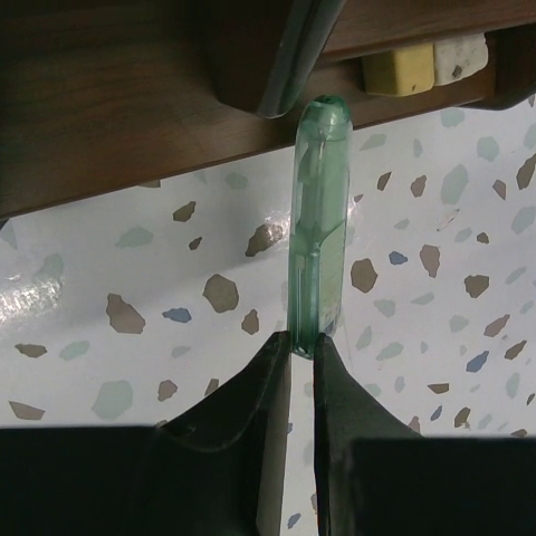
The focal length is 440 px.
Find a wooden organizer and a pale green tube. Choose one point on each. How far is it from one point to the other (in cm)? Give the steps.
Wooden organizer: at (94, 97), depth ~ 11.1 cm
Pale green tube: at (321, 189), depth ~ 11.5 cm
Offset in the image plane ~ 6.3 cm
Depth offset = 11.5 - 11.1 = 0.4 cm
Total distance = sqrt(offset in the image plane**2 + depth offset**2) = sqrt(6.3**2 + 0.4**2) = 6.3 cm
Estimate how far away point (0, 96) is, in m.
0.103
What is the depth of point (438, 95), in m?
0.152
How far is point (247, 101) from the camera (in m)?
0.096
